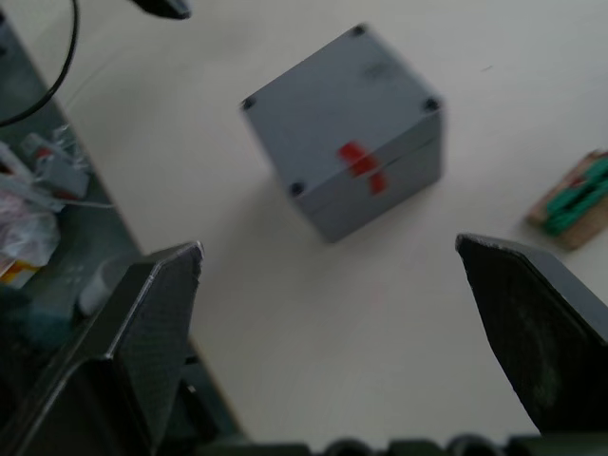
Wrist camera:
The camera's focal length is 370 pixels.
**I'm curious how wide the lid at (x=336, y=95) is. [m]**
Probably around 0.074 m.

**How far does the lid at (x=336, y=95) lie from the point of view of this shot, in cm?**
About 17.2 cm.

